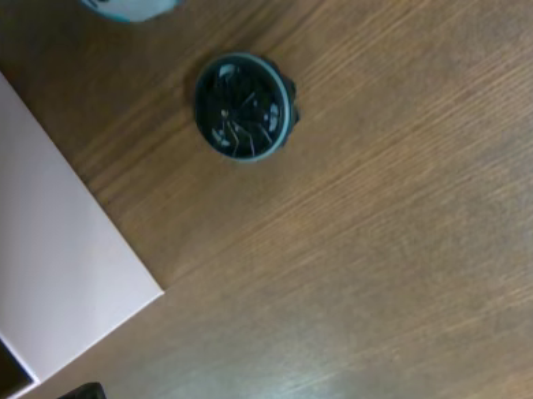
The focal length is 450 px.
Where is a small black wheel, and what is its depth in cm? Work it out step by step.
Position in the image: (246, 94)
Endpoints: (197, 81), (291, 131)
Size in the image = √((291 − 197)² + (131 − 81)²) = 106 px
Real size ≈ 5.4 cm
Distance = focal length × real size / size in the image = 450 × 5.4 / 106 = 22.9 cm
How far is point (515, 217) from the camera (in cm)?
22.7
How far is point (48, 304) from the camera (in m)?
0.234
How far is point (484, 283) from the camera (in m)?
0.244
